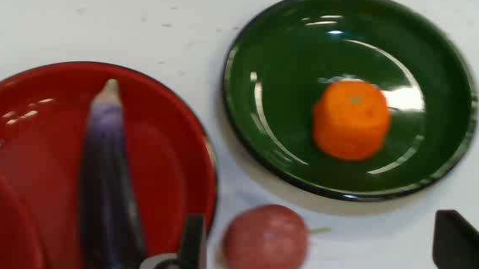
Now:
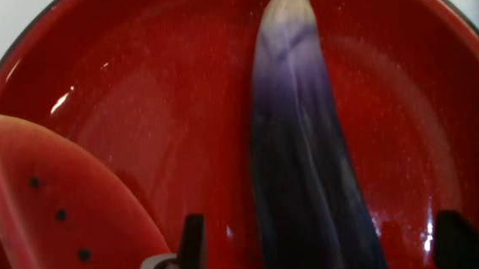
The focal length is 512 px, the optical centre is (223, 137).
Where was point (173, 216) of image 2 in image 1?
[36, 207]
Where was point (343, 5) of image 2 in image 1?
[139, 100]
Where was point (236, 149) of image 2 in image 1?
[77, 172]
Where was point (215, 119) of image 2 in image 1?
[67, 157]
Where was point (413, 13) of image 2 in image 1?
[167, 103]
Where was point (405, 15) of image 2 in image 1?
[164, 105]
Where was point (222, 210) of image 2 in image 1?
[64, 204]
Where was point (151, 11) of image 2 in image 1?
[39, 100]
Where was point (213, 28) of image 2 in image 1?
[73, 111]
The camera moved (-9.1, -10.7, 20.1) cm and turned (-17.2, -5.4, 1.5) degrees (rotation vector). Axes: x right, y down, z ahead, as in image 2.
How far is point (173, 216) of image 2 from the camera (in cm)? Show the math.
Same point in image 1: (36, 207)
Lens distortion: small
With the camera's turn undone = (36, 207) rotated by (17.2, 5.4, -1.5) degrees = (89, 56)
Parallax in y = 56 - 216 = -160 px
Pixels from centre = 56 - 137 = -81 px
Depth = (focal length * move down - pixels from centre * move ahead) / parallax = (512 * (-10.7) - (-81) * 20.1) / (-160) = (-5478.4 - (-1628.1)) / (-160) = -3850.3 / (-160) = 24.1 cm
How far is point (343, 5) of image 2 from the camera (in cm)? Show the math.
Same point in image 1: (139, 100)
Lens distortion: small
With the camera's turn undone = (139, 100) rotated by (17.2, 5.4, -1.5) degrees = (181, -60)
Parallax in x = 181 - 343 = -162 px
Pixels from centre = 181 - 223 = -42 px
Depth = (focal length * move right - pixels from centre * move ahead) / parallax = (512 * (-9.1) - (-42) * 20.1) / (-162) = (-4659.2 - (-844.2)) / (-162) = -3815 / (-162) = 23.5 cm
